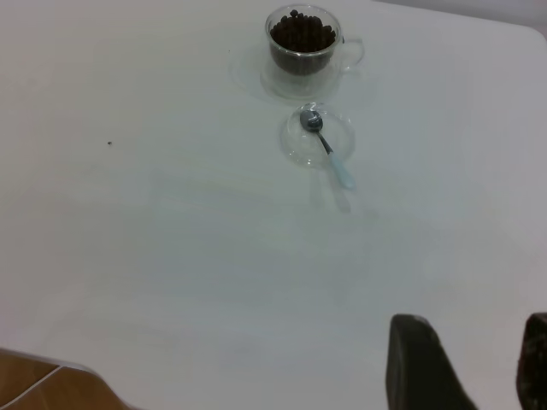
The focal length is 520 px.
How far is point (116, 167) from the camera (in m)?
0.552
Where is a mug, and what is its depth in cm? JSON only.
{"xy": [297, 76], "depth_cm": 58.5}
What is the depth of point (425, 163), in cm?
57.5
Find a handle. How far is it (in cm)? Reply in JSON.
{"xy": [344, 177], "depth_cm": 56.0}
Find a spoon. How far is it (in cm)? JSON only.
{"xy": [310, 119], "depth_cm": 59.2}
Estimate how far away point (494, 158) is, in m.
0.584
